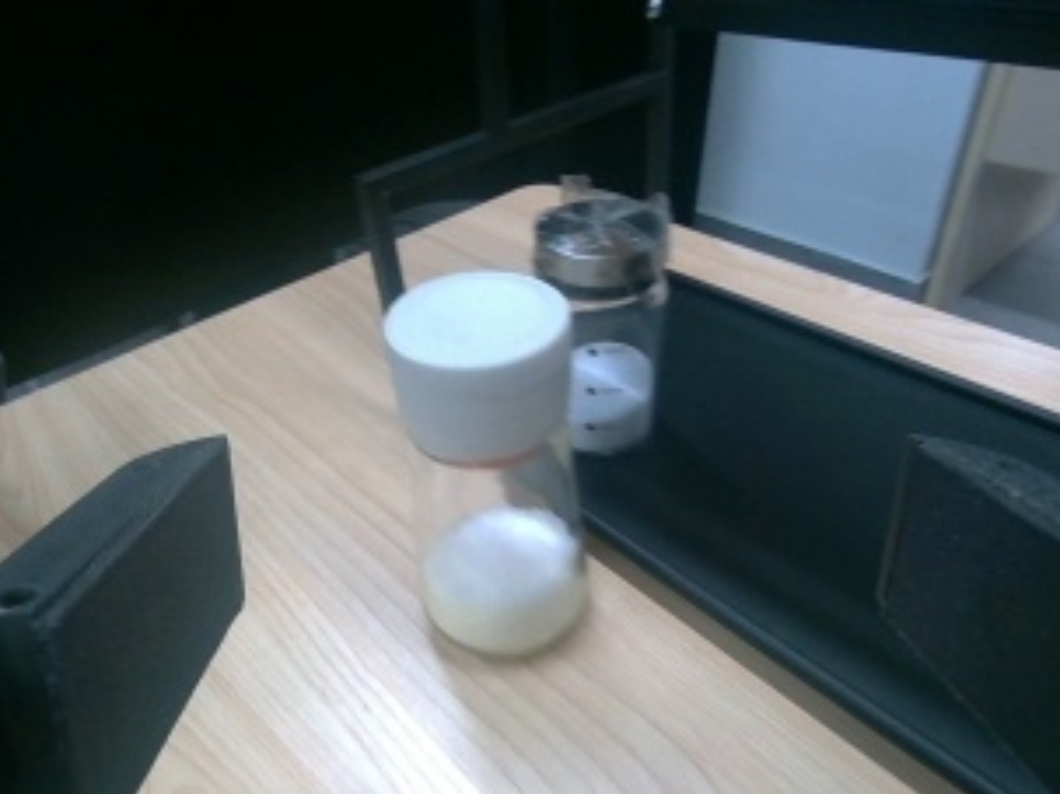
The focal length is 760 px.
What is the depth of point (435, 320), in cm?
24.9
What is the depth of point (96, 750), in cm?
6.5
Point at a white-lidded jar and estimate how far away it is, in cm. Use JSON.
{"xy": [477, 334], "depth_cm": 24.3}
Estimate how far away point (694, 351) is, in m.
0.452
